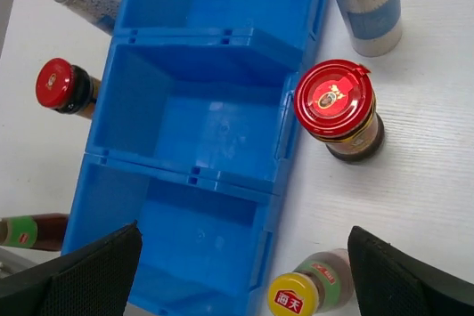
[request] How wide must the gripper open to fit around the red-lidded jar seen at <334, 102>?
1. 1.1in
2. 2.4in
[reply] 2
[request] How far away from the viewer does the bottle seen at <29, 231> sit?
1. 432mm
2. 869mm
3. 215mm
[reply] 1
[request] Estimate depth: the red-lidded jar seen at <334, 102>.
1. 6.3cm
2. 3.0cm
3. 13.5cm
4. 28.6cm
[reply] 4
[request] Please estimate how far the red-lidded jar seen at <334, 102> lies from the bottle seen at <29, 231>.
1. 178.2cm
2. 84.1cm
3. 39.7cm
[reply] 3
